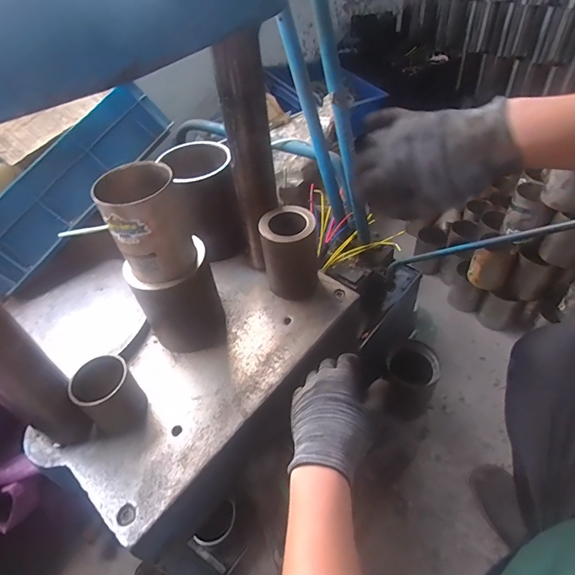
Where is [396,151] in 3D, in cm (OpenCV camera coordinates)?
(10.5, -13.1, 36.0)

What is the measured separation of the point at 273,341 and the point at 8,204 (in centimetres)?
48.8

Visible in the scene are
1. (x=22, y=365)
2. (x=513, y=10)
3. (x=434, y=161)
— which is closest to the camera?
(x=434, y=161)

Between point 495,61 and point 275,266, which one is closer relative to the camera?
point 275,266

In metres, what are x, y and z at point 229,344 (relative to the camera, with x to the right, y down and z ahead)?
(-0.091, 0.087, 0.623)

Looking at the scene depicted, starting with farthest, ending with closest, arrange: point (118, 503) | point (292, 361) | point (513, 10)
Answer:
point (513, 10) > point (292, 361) > point (118, 503)

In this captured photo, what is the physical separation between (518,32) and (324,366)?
4.649 ft

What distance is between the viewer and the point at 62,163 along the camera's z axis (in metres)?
0.669

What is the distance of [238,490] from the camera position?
0.814 meters

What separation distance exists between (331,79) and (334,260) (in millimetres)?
368

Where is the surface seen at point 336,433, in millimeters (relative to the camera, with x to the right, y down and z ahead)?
(53, 154, 432)

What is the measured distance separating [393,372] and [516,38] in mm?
1227

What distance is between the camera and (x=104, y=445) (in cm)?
53.4

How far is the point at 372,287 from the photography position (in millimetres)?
832

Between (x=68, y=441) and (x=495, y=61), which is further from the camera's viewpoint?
(x=495, y=61)

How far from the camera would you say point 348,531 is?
384mm

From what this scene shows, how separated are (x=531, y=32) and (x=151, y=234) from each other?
146.7 cm

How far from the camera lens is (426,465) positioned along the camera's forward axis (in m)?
0.897

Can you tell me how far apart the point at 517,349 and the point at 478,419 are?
1.432 feet

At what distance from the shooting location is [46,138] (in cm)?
65.4

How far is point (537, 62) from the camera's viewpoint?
125.4cm

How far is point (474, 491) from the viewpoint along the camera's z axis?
83.5 cm

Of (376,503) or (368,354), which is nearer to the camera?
(376,503)
